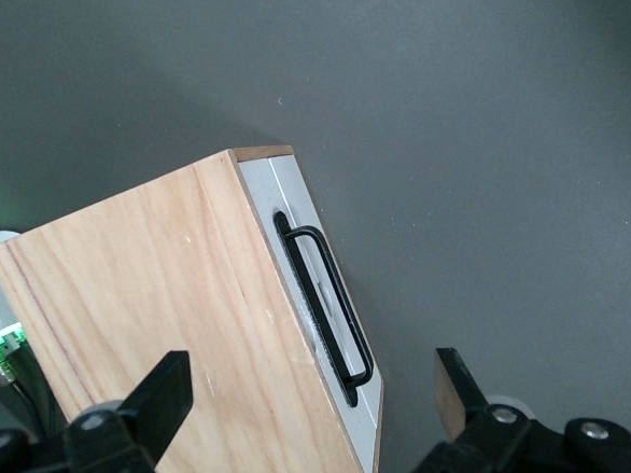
how far forward along the gripper's pointing direction is the black handle at column 350, row 381 relative to the finger tips
(Unit: m) 0.24 m
How much should the claw move across and up or down to aim at the black handle at column 350, row 381 (m)? 0.02 m to the right, then 0.12 m down
